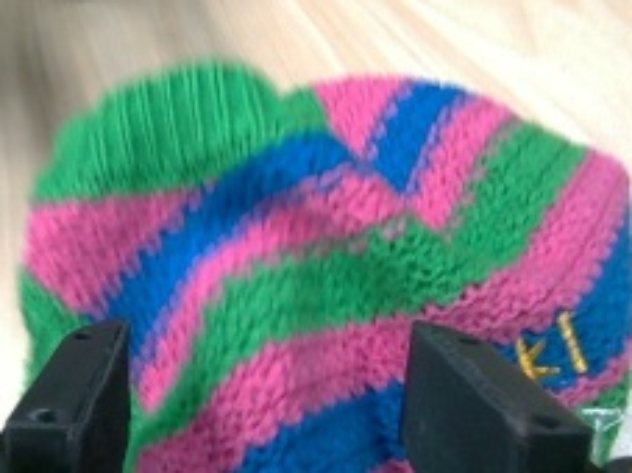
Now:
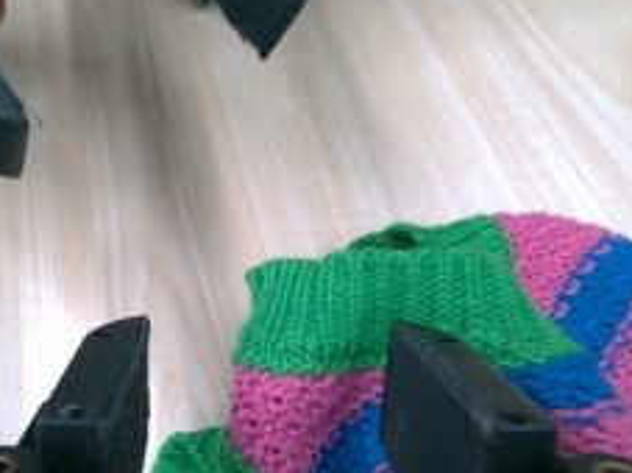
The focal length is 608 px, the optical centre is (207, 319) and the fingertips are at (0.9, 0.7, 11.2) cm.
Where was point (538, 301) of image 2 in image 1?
[352, 148]
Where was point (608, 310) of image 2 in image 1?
[410, 140]
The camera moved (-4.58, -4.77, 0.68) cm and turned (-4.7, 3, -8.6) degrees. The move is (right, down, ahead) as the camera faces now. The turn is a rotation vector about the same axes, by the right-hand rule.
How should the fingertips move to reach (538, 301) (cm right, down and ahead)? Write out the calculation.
In image 1: (352, 148)
Lens distortion: small
With the camera's turn undone = (352, 148) rotated by (4.7, -3, 8.6) degrees = (350, 117)
Parallax in x = 350 - 538 = -188 px
Pixels from centre = 350 - 207 = 143 px
Depth = (focal length * move right - pixels from centre * move ahead) / parallax = (608 * (-4.58) - 143 * 0.68) / (-188) = (-2784.64 - 97.24) / (-188) = -2881.88 / (-188) = 15.3 cm
Right of the camera = (x - centre x) * depth / focal length = (538 - 207) * 15.3 / 608 = 8.3 cm
Down from the camera = (y - centre y) * depth / focal length = (301 - 319) * 15.3 / 608 = -0.5 cm
Offset = (right, down, depth) - fingertips = (8.3, -0.5, 15.3) - (0.9, 0.7, 11.2) = (7.4, -1.2, 4.1) cm
Between the fingers? no
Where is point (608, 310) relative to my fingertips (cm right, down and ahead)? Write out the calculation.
In image 1: (410, 140)
Lens distortion: small
With the camera's turn undone = (410, 140) rotated by (4.7, -3, 8.6) degrees = (408, 119)
Parallax in x = 408 - 608 = -200 px
Pixels from centre = 408 - 207 = 201 px
Depth = (focal length * move right - pixels from centre * move ahead) / parallax = (608 * (-4.58) - 201 * 0.68) / (-200) = (-2784.64 - 136.68) / (-200) = -2921.32 / (-200) = 14.6 cm
Right of the camera = (x - centre x) * depth / focal length = (608 - 207) * 14.6 / 608 = 9.6 cm
Down from the camera = (y - centre y) * depth / focal length = (310 - 319) * 14.6 / 608 = -0.2 cm
Offset = (right, down, depth) - fingertips = (9.6, -0.2, 14.6) - (0.9, 0.7, 11.2) = (8.7, -0.9, 3.4) cm
Between the fingers? no
